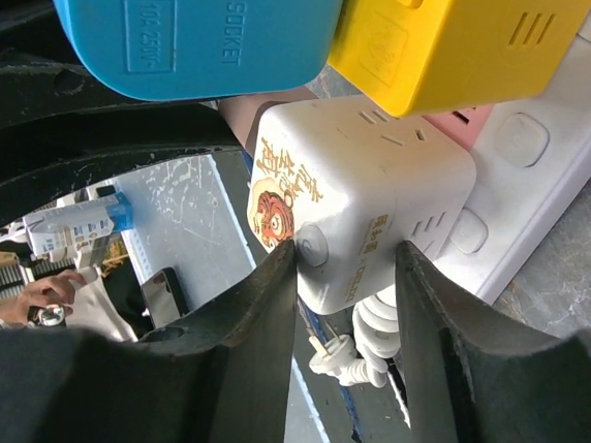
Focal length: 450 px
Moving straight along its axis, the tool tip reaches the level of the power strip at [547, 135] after 2 cm.
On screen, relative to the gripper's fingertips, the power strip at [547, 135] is higher.
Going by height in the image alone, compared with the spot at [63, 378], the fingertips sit higher.
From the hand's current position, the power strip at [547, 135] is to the right.
